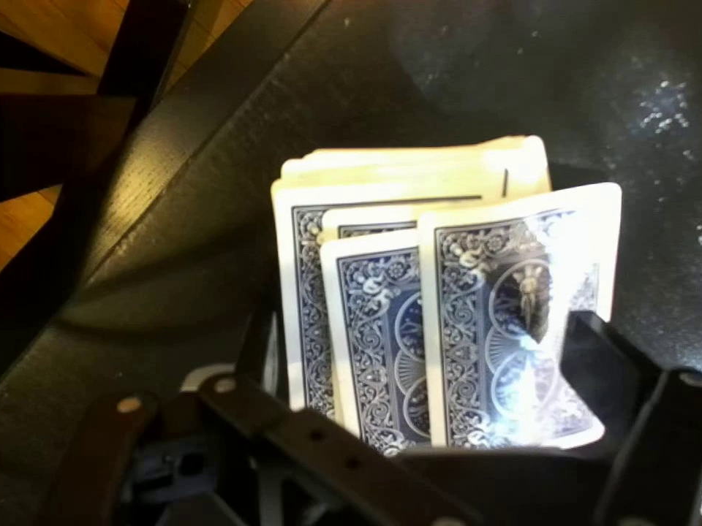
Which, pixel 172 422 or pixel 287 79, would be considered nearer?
pixel 172 422

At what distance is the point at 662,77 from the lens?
15.6cm

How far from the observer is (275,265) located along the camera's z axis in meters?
0.165

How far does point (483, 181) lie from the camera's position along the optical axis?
0.148m

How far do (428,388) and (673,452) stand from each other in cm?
7.8

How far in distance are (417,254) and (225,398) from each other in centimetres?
6.6

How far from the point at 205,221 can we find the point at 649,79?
0.438 feet

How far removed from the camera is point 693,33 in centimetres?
15.3

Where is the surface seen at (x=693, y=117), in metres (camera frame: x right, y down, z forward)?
(0.098, -0.042, 0.160)

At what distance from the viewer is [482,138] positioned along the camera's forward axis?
0.157m

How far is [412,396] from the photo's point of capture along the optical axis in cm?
16.2

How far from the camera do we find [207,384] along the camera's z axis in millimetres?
112

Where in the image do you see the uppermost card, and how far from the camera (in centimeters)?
(488, 321), 15.4 centimeters

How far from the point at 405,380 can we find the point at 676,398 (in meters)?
0.071

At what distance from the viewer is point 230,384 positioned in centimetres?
11.2

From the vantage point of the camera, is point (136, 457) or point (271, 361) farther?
point (271, 361)

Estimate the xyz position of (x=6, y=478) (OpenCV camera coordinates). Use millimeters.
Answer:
(-121, 76, 182)

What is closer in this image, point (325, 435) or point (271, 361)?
point (325, 435)
